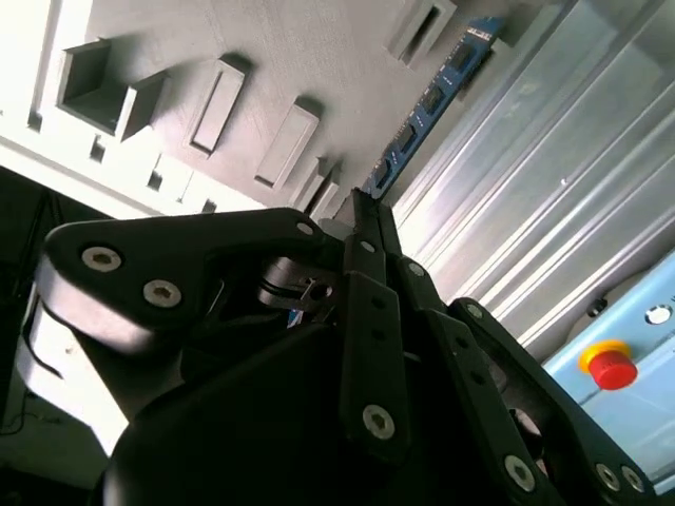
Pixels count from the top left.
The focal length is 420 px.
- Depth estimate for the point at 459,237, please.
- Around 30 cm.
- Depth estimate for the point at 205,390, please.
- Around 7 cm.
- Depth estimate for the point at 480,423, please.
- Around 7 cm.
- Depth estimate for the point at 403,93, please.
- Around 24 cm.
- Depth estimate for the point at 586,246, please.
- Around 30 cm.
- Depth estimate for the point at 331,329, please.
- Around 9 cm.
